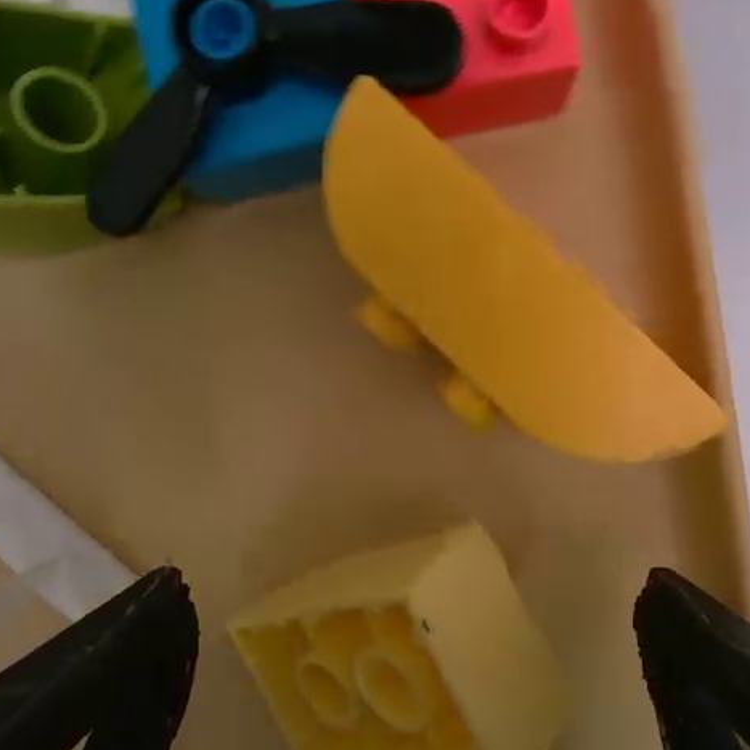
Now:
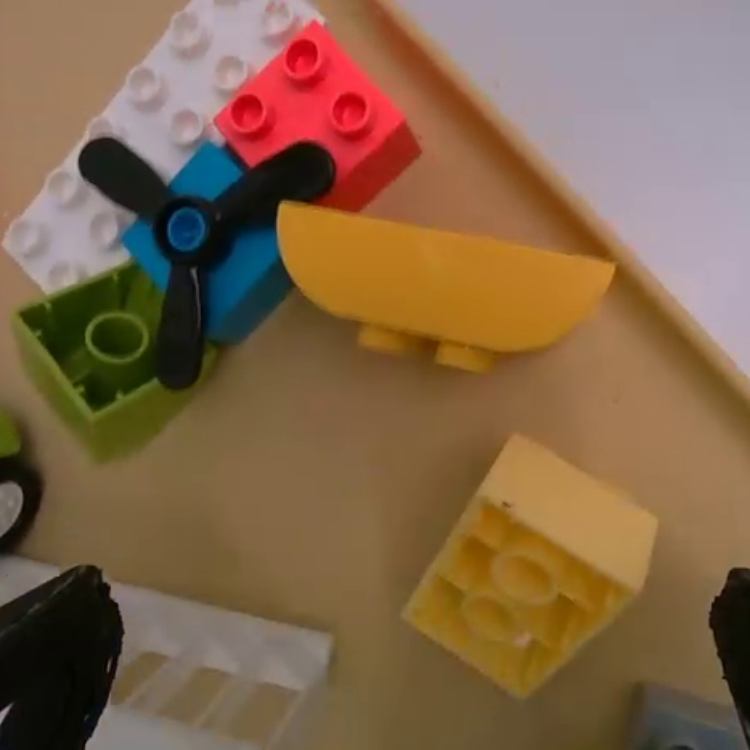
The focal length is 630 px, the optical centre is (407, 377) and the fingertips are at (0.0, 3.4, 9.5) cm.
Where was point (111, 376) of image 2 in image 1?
[27, 155]
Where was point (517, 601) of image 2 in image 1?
[364, 700]
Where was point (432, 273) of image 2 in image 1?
[496, 285]
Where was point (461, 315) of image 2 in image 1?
[501, 362]
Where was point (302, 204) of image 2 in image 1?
[388, 94]
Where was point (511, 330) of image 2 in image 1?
[552, 420]
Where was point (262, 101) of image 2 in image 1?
out of view
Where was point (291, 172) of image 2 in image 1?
[399, 35]
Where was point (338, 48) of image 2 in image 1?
out of view
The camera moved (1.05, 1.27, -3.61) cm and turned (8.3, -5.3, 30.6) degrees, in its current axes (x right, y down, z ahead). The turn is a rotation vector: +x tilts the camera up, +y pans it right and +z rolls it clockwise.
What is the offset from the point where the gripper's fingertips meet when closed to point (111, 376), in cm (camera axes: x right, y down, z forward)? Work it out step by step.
Same point in image 1: (27, 155)
Lens distortion: small
Without the rotation = (27, 155) rotated by (-8.3, 5.3, -30.6) degrees = (74, 449)
Shift in y = 449 - 376 = 73 px
Pixels from centre = 449 - 377 = 72 px
Depth = (focal length * move down - pixels from centre * move ahead) / shift = (630 * 1.27 - 72 * (-3.61)) / 73 = (800.1 - (-259.92)) / 73 = 1060.02 / 73 = 14.5 cm
Right of the camera = (x - centre x) * depth / focal length = (111 - 407) * 14.5 / 630 = -6.8 cm
Down from the camera = (y - centre y) * depth / focal length = (376 - 377) * 14.5 / 630 = 0.0 cm
From the fingertips = (right, down, depth) - fingertips = (-6.8, 0.0, 14.5) - (0.0, 3.4, 9.5) = (-6.8, -3.4, 5.0) cm
Would the fingertips close on that exact spot? no
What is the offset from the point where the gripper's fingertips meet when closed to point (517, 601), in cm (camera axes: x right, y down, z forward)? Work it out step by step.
Same point in image 1: (364, 700)
Lens distortion: small
Without the rotation = (364, 700) rotated by (-8.3, 5.3, -30.6) degrees = (632, 783)
Shift in y = 783 - 601 = 182 px
Pixels from centre = 783 - 377 = 406 px
Depth = (focal length * move down - pixels from centre * move ahead) / shift = (630 * 1.27 - 406 * (-3.61)) / 182 = (800.1 - (-1465.66)) / 182 = 2265.76 / 182 = 12.4 cm
Right of the camera = (x - centre x) * depth / focal length = (517 - 407) * 12.4 / 630 = 2.2 cm
Down from the camera = (y - centre y) * depth / focal length = (601 - 377) * 12.4 / 630 = 4.4 cm
From the fingertips = (right, down, depth) - fingertips = (2.2, 4.4, 12.4) - (0.0, 3.4, 9.5) = (2.2, 1.0, 2.9) cm
Would the fingertips close on that exact spot? no
